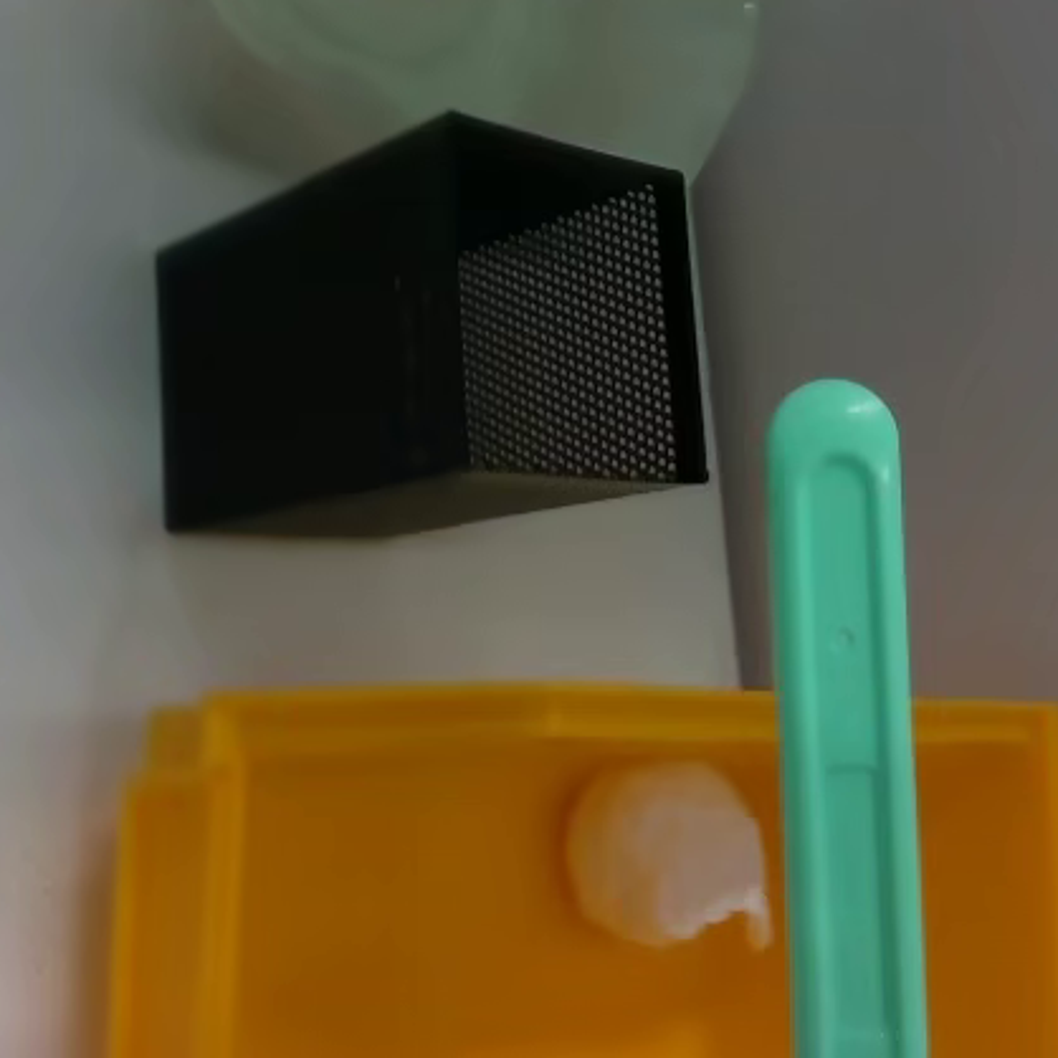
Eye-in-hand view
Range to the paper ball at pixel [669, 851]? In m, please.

approximately 0.403 metres

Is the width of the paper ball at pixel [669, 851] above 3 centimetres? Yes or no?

yes

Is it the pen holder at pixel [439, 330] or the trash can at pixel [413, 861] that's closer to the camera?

the pen holder

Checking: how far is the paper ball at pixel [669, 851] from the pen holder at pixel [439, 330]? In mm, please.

approximately 178 millimetres

